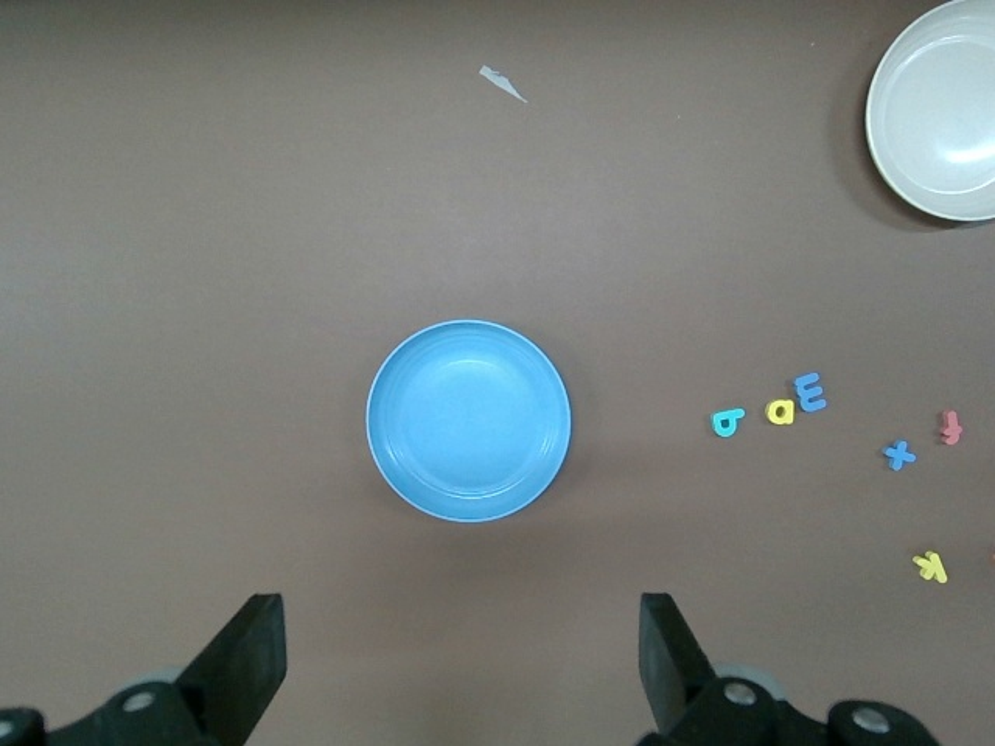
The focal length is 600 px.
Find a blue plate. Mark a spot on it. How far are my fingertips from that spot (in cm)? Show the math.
Where the fingertips would meet: pixel (464, 607), depth: about 16.4 cm
Blue plate: pixel (468, 420), depth: about 59.8 cm
Ahead = object depth - fingertip depth = 59.8 - 16.4 = 43.4 cm
Right of the fingertips: about -2.3 cm
Down from the fingertips: about -2.2 cm
Total distance = sqrt(ahead^2 + right^2 + down^2) = sqrt(43.4^2 + (-2.3)^2 + (-2.2)^2) = 43.5 cm
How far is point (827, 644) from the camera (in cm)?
61.4
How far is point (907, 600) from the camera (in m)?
0.61
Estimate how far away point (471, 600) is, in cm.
62.1
